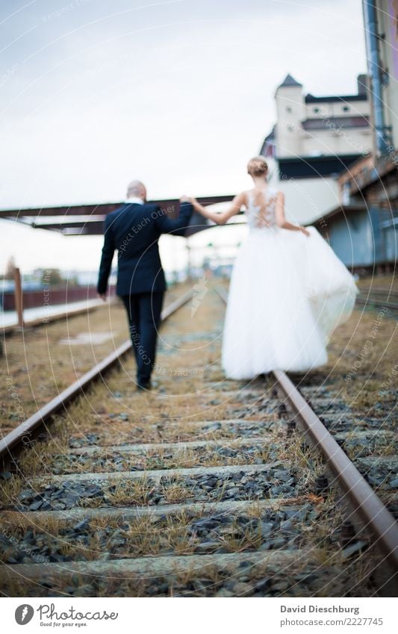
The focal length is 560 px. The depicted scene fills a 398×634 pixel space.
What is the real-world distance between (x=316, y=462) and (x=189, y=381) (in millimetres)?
2594

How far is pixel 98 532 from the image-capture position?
89.9 inches

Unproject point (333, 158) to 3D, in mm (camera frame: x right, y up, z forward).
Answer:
(5656, 6662, 23531)

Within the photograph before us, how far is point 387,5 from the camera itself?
9.98 feet

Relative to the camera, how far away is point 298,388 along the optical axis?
4.39 meters

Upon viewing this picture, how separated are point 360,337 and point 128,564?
19.0 ft

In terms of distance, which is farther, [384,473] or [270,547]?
[384,473]

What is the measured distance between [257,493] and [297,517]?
30 centimetres

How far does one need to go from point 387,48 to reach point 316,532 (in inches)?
251

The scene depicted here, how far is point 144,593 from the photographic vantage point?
6.14 ft

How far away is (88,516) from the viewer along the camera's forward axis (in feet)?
8.04

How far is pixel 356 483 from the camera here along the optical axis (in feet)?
7.59

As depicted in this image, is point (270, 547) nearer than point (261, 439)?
Yes

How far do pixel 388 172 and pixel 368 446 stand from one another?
1184 centimetres

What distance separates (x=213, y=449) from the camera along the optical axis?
10.5 ft

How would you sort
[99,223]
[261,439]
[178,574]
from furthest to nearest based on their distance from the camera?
[99,223], [261,439], [178,574]

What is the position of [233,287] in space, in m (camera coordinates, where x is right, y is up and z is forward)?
(0.30, 0.26, 4.91)

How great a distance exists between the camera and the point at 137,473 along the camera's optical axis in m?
2.92

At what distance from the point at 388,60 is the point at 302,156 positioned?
13809mm

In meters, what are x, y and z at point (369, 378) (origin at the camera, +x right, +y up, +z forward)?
(1.40, -0.51, 4.61)

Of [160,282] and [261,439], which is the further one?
[160,282]

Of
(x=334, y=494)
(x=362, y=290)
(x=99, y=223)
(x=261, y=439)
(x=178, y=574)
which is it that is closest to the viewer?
(x=178, y=574)

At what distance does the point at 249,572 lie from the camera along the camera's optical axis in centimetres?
196
